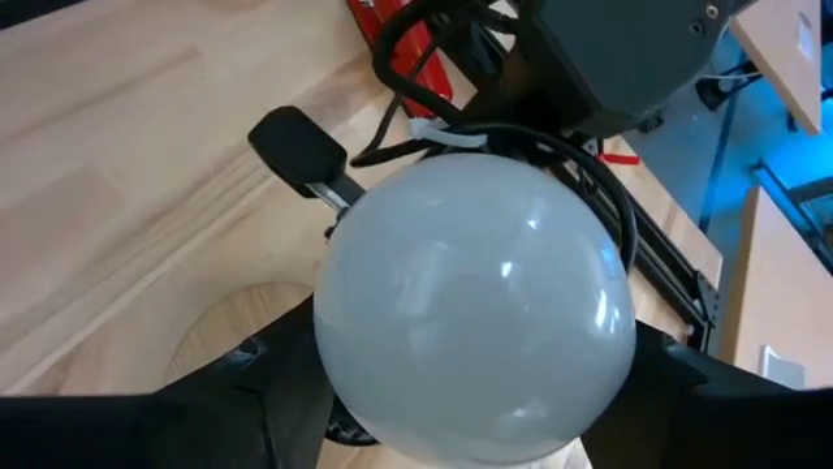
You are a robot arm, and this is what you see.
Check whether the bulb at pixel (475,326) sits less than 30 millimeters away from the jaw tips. nope
